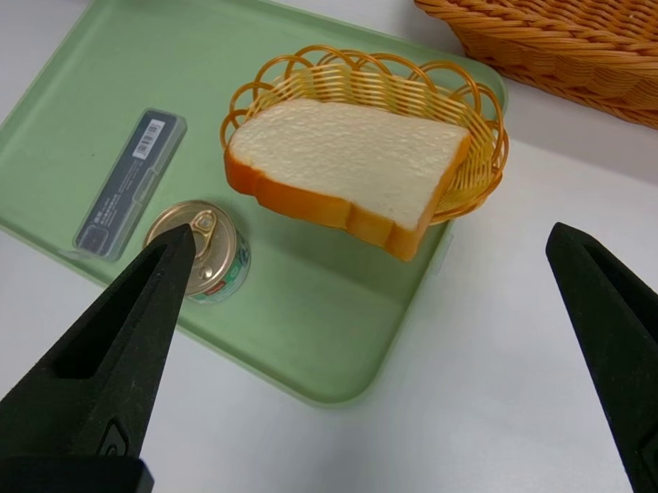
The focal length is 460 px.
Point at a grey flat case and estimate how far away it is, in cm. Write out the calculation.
Location: (130, 185)
Opposite edges: (92, 256), (171, 113)
Size in the image = sqrt((171 - 92)^2 + (256 - 113)^2) = 163 px
Real size ≈ 12.6 cm
Distance from the camera = focal length * real size / size in the image = 460 * 12.6 / 163 = 35.6 cm
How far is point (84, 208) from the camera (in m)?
0.367
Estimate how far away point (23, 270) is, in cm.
36.1
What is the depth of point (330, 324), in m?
0.306
